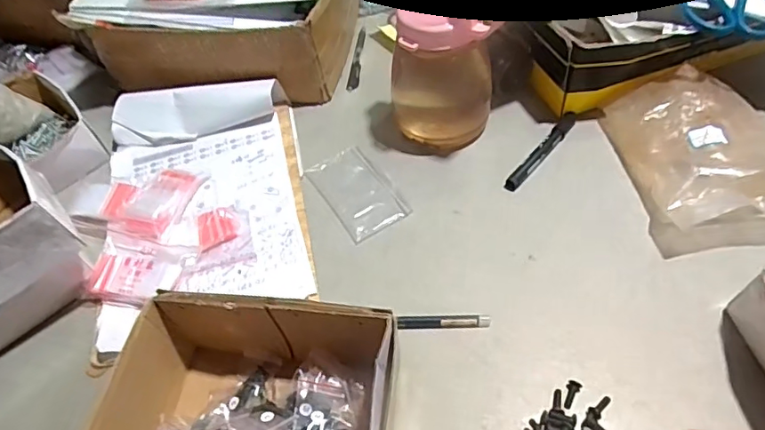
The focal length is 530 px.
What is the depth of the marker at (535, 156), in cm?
61.4
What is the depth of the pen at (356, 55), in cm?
76.0
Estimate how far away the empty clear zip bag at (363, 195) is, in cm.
60.6
